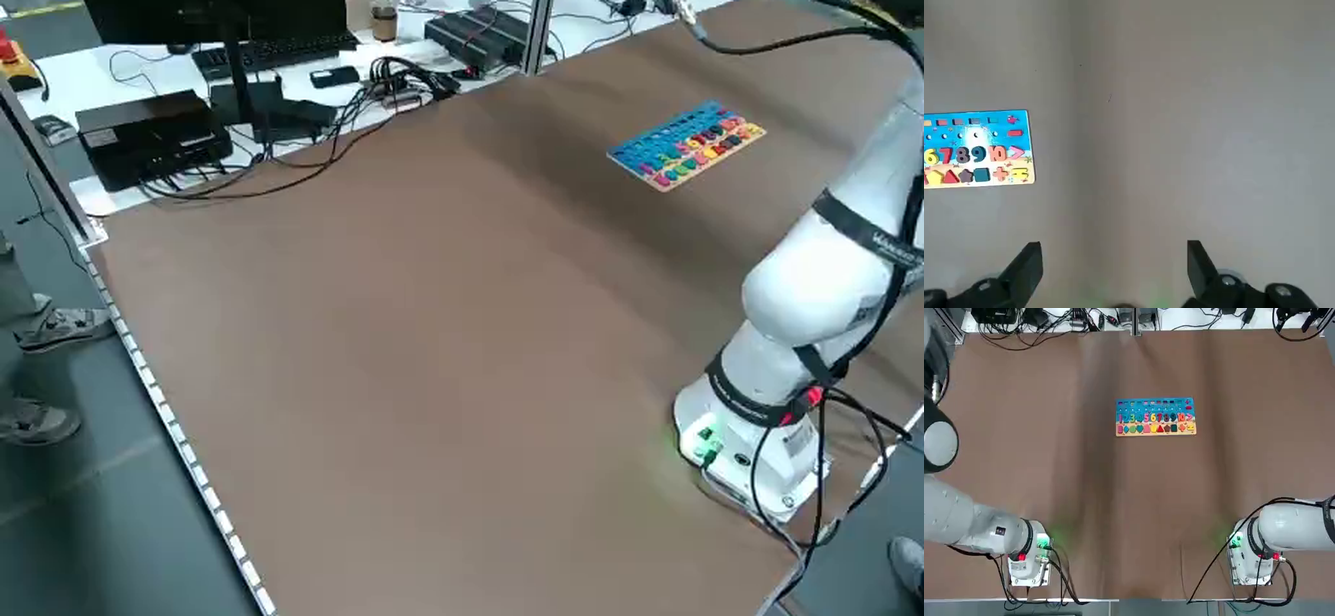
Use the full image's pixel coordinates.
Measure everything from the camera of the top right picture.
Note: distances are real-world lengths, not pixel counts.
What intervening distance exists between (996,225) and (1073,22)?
1.736 feet

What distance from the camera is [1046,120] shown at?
0.587 m

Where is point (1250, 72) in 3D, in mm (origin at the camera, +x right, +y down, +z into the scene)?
(280, -192, 572)

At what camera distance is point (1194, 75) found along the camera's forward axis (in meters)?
0.572

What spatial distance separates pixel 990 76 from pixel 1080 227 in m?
0.422

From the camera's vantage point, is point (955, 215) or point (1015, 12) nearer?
point (1015, 12)

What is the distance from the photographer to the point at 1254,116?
0.590 metres

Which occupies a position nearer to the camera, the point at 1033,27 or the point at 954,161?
the point at 1033,27

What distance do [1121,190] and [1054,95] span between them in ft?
0.909

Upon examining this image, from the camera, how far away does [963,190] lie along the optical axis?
0.615 m

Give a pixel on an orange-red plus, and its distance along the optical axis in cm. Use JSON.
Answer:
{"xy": [1001, 173], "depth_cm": 60.4}

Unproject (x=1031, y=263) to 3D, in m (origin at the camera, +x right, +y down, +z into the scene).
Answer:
(-0.050, 0.054, 0.124)

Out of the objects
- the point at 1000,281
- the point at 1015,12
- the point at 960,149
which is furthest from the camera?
the point at 960,149

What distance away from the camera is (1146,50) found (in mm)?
562

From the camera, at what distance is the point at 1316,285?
0.671 metres

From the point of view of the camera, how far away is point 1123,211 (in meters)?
0.628

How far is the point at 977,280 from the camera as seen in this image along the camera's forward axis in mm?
658

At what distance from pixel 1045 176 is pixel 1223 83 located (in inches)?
18.85
